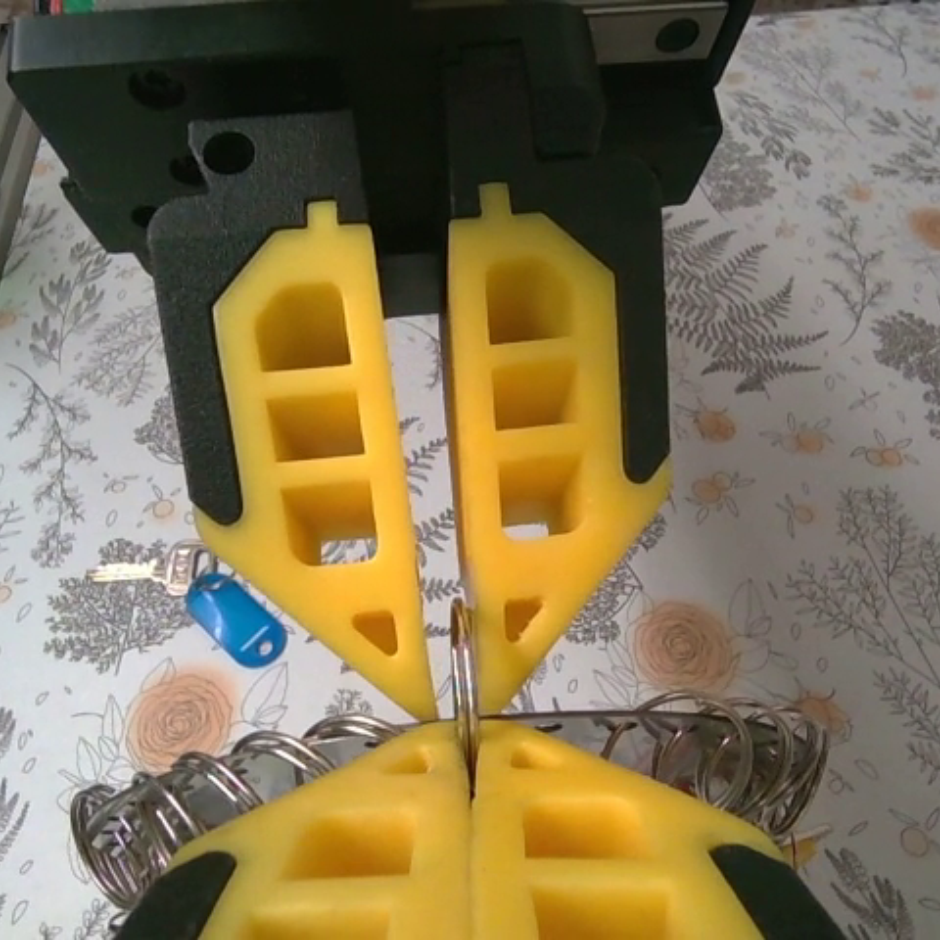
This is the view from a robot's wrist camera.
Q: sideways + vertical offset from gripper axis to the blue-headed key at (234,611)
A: 9.0 cm to the left; 10.9 cm down.
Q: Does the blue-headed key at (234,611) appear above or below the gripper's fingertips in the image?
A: Above.
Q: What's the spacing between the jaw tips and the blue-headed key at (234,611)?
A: 23.2 cm.
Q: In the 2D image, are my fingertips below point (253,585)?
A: Yes.
